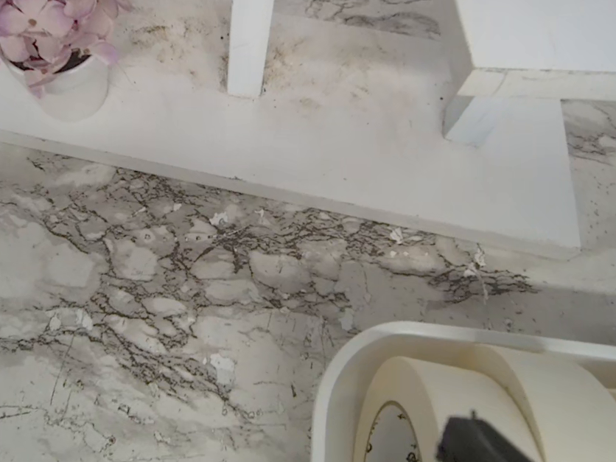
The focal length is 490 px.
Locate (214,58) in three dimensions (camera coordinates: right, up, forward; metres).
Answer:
(-0.072, 0.123, 0.359)

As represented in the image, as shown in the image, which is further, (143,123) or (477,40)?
(143,123)

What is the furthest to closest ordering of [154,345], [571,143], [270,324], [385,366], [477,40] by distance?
[571,143], [270,324], [154,345], [385,366], [477,40]

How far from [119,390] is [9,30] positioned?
19.8 centimetres

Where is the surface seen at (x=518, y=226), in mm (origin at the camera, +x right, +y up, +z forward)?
(131, 6, 359)

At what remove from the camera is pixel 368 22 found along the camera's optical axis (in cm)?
42.0

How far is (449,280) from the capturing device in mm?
354

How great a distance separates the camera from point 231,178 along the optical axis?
330mm

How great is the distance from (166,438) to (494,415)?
169mm

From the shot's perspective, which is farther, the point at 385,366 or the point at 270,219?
the point at 270,219

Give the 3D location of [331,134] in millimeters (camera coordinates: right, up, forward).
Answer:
(15, 65, 356)

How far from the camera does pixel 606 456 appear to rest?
20.8cm

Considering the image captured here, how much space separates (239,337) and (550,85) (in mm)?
204

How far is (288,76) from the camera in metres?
0.37

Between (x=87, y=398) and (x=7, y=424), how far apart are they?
4.5 centimetres

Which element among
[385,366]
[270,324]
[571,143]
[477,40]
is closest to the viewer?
[477,40]

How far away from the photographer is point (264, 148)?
1.118 ft

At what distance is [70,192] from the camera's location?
0.32 m

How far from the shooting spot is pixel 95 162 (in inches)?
12.89

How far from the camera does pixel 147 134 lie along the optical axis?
0.33 meters

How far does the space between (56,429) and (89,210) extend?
0.12 m

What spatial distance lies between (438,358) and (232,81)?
0.665 feet

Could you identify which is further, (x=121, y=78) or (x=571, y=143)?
(x=571, y=143)
